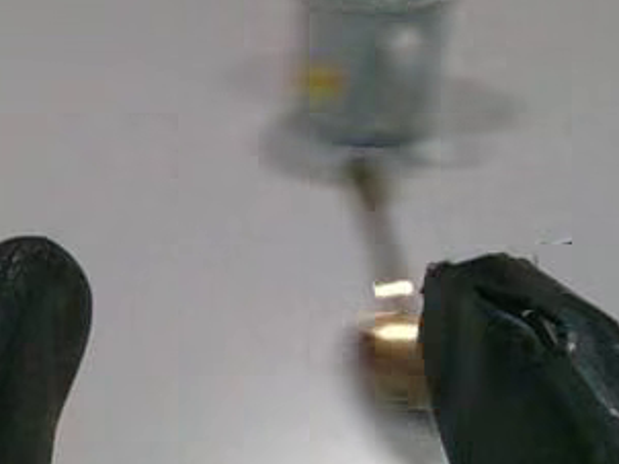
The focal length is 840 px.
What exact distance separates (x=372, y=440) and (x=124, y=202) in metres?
0.171

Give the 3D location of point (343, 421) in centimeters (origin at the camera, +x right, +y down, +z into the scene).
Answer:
(1.1, 6.2, 28.2)

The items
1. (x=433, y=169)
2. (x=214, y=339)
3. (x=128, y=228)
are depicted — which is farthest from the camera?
(x=433, y=169)

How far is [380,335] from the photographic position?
0.973ft

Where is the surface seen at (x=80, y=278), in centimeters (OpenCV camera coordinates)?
(-2.8, 0.6, 10.0)

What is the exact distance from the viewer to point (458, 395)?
95 millimetres

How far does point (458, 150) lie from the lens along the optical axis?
449mm

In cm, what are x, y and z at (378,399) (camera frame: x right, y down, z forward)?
(2.3, 5.6, 29.2)

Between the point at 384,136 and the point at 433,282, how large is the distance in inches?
13.42

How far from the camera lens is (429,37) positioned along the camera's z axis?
42.0 cm

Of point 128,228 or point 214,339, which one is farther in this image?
point 128,228

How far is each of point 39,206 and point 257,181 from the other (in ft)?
0.342

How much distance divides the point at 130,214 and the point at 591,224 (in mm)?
207

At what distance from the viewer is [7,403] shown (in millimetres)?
68

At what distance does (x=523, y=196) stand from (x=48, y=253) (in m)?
0.347

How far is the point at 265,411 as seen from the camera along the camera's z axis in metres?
0.283

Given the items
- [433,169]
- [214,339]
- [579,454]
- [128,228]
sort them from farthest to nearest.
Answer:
[433,169] > [128,228] > [214,339] > [579,454]

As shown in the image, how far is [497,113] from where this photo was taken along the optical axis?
491mm

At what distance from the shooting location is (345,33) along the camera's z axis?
16.11 inches

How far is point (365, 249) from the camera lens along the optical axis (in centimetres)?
36.7

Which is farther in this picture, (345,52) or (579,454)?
(345,52)

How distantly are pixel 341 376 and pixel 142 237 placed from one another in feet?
0.376
